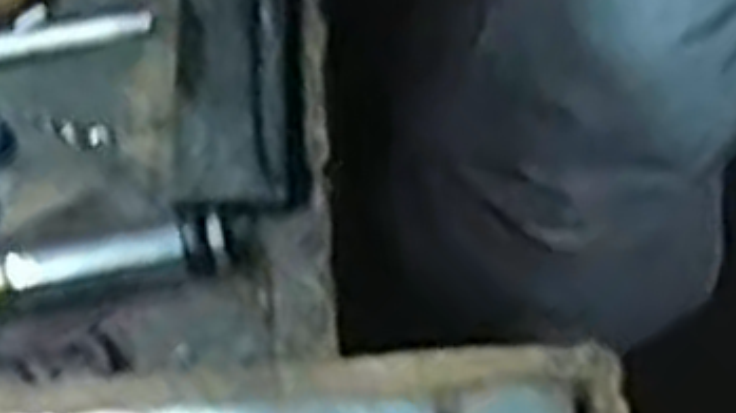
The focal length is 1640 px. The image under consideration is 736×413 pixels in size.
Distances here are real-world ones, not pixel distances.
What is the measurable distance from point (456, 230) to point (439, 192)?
0.037 m

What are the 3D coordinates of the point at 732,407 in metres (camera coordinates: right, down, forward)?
(0.334, 0.184, 1.503)

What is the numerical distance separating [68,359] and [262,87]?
0.502ft

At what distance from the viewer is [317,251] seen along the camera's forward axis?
0.706 m

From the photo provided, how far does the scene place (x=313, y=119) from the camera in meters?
0.748

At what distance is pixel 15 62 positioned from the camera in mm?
768

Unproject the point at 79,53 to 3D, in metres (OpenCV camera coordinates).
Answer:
(-0.135, -0.071, 0.769)

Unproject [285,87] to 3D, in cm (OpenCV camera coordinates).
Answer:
(-3.7, -5.3, 73.9)

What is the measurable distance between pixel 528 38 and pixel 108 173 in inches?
24.90

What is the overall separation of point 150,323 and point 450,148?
710 mm

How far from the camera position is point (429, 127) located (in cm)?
136.8

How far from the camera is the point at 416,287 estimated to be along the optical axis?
1.436m

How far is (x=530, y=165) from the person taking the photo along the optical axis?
1.356m

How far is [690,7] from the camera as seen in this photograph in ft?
4.222

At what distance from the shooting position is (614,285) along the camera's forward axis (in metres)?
1.390

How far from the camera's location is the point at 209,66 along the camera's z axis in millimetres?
752
